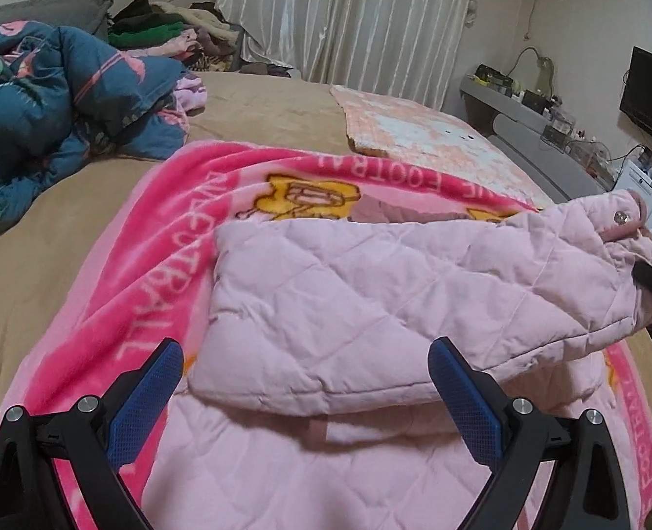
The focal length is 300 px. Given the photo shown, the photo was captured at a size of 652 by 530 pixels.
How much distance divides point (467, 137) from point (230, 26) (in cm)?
199.1

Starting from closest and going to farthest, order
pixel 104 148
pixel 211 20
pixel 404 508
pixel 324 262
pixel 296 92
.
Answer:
pixel 404 508 → pixel 324 262 → pixel 104 148 → pixel 296 92 → pixel 211 20

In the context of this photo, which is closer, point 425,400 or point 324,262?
point 425,400

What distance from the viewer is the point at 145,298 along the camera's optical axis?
27.1 centimetres

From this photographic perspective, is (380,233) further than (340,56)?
No

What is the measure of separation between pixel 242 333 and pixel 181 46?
184.0 centimetres

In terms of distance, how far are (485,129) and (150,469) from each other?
9.611ft

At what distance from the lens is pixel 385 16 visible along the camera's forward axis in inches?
72.28

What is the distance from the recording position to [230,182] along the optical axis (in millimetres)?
455

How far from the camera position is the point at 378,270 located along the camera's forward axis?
250mm

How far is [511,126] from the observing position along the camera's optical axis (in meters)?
1.730

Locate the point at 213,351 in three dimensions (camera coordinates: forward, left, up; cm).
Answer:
(20.9, 8.3, -6.6)

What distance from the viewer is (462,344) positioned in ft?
0.614

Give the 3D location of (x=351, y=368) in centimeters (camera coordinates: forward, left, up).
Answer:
(19.5, -1.8, -7.0)

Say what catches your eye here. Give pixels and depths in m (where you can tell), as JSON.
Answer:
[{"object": "pink-and-white folded blanket", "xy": [427, 129], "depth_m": 1.050}, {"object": "teal flamingo-print quilt", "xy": [11, 114]}, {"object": "pale pink quilted jacket", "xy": [353, 320], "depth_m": 0.221}, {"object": "bright pink printed blanket", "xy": [148, 251], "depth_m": 0.326}]

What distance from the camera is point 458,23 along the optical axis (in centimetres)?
181.1

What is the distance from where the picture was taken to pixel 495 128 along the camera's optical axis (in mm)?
1911

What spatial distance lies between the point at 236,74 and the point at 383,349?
1563 millimetres
